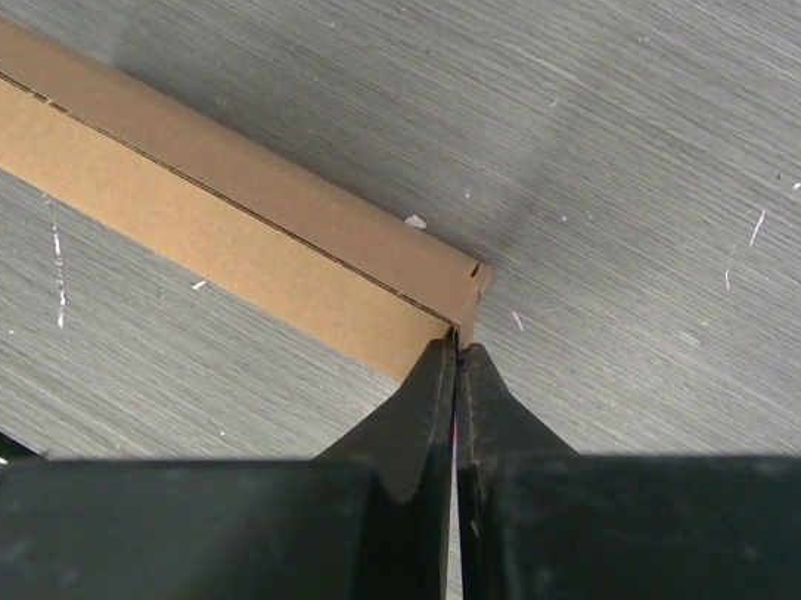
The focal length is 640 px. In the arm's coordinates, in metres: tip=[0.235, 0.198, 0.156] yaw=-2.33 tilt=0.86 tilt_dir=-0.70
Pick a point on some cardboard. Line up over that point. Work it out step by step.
Cardboard: pixel (28, 103)
Where the gripper would land: (480, 312)
Gap right in the image ≈ -0.102 m
Gap up in the image ≈ 0.060 m
Image right, in the arm's axes = (cos(yaw), sin(yaw)) = (cos(-2.33), sin(-2.33)) = (-0.688, -0.725)
Image up, in the arm's axes = (-sin(yaw), cos(yaw)) = (0.725, -0.688)
Move = gap right × image right + gap up × image up = -0.102 × (-0.688, -0.725) + 0.060 × (0.725, -0.688) = (0.114, 0.033) m
Goal = tip + move = (0.235, 0.198) + (0.114, 0.033) = (0.349, 0.231) m
Distance to move = √(0.114² + 0.033²) = 0.119 m
Lined up already (within 0.02 m)? 0.119 ≥ 0.02, so no
